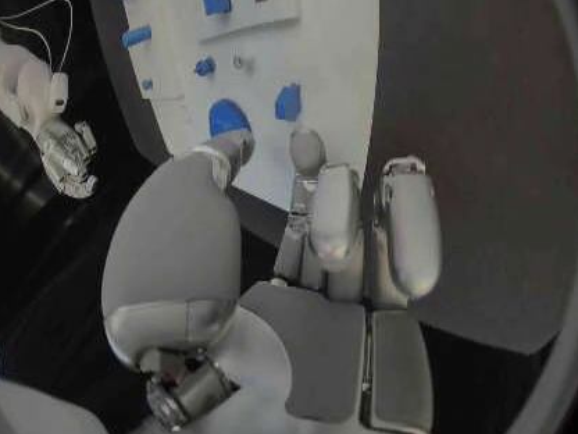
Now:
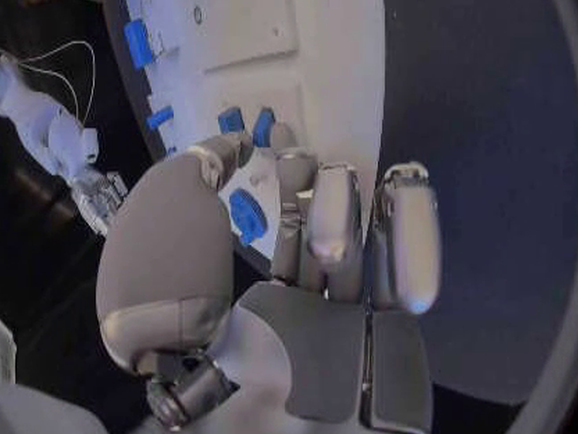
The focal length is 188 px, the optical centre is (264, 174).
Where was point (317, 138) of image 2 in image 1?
out of view
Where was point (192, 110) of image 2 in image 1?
[172, 18]
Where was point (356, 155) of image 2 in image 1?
out of view
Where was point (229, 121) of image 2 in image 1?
out of view
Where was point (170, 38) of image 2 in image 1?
out of view
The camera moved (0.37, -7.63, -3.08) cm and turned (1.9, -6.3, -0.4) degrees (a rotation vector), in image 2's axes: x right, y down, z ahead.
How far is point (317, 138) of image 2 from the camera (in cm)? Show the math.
In image 1: out of view, so can't triangulate
Estimated depth ≈ 12.6 cm
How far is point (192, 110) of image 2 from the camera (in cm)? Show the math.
In image 1: (172, 18)
Lens distortion: too large to triangulate
Estimated depth ≈ 22.2 cm
